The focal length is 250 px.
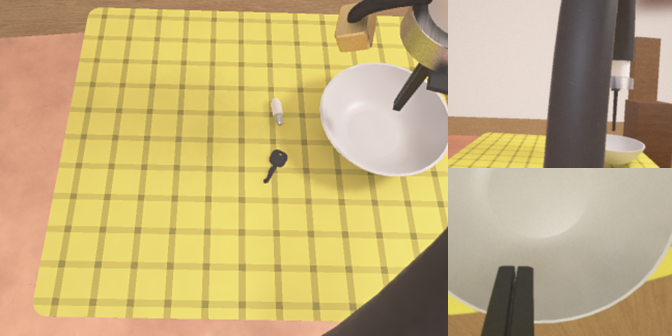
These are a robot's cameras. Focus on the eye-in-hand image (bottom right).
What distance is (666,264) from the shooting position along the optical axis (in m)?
0.207

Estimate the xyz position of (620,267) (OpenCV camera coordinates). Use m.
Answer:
(0.041, 0.011, 0.163)

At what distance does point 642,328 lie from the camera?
1.532 metres

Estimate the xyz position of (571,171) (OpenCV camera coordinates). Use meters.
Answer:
(0.008, -0.050, 0.148)

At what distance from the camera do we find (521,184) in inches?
5.97

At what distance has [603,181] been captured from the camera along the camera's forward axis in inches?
5.94

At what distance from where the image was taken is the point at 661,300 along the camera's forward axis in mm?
1367

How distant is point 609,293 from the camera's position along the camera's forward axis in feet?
0.540

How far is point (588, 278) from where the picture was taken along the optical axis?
175 mm

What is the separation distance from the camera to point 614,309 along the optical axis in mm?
1383

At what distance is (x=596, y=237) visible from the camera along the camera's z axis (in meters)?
0.172
